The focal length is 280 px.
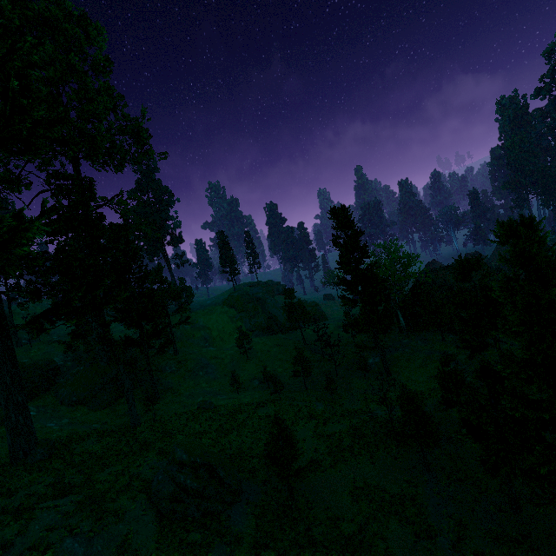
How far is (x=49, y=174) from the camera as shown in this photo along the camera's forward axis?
29203 mm

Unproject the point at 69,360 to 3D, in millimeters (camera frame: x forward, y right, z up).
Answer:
(44250, -33118, -13206)

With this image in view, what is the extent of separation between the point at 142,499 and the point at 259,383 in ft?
84.5

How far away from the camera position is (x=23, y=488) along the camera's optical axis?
19.0 meters

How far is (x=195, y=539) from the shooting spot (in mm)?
16312

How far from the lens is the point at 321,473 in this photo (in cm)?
2284

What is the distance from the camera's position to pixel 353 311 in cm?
7400

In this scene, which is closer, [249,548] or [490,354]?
[249,548]

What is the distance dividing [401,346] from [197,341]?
38858 millimetres

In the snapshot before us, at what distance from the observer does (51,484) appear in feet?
64.5

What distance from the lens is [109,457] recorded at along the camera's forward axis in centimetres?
2534

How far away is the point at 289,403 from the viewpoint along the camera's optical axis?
114 feet

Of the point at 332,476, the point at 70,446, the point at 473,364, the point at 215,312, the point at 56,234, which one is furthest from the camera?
the point at 215,312

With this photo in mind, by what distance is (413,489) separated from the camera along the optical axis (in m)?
19.2

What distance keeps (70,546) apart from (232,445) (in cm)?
1397

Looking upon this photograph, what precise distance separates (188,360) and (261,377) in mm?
13255

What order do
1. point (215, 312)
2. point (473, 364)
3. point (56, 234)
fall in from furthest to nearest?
point (215, 312) > point (473, 364) > point (56, 234)

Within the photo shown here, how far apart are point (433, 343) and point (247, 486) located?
1355 inches

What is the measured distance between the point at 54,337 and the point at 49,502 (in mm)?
56614

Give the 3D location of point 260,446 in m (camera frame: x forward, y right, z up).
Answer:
(26.94, -1.73, -16.37)

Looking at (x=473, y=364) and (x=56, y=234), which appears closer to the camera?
(x=56, y=234)

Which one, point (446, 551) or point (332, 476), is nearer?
point (446, 551)

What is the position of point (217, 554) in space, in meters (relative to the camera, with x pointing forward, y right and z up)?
(15.69, -3.41, -15.61)
